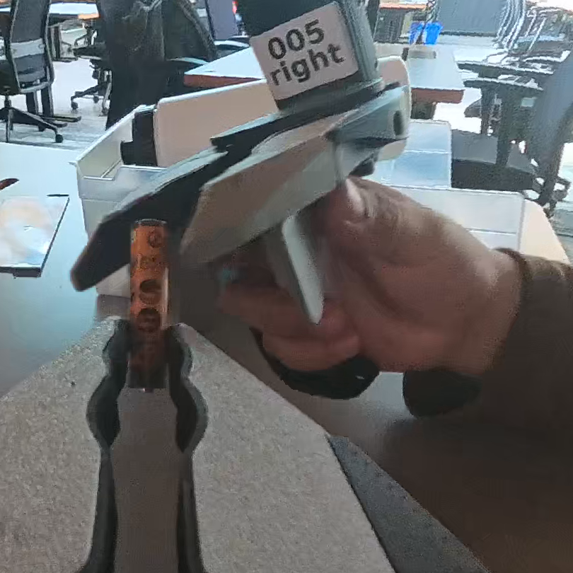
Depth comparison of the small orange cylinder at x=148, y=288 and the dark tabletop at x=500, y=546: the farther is the dark tabletop.
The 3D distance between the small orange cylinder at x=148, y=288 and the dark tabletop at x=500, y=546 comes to 21 centimetres.
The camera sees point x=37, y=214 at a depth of 57 centimetres.
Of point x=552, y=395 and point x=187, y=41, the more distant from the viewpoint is point x=187, y=41.
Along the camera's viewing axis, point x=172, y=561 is 22 centimetres out.
